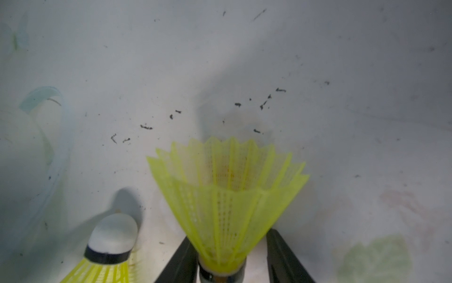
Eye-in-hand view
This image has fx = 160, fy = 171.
Q: lateral offset of the shuttlecock near 104,266 from the end effector's fingertips. In cm, please.

I need to move sideways to line up with the shuttlecock near 104,266, and the move is 8.2 cm to the left.

What vertical jog, in the end effector's frame, puts the fingertips in line with the shuttlecock near 104,266? In cm, please.

For the arm to point straight at the shuttlecock near 104,266, its up/down shift in the gripper's own frame is 2.6 cm down.

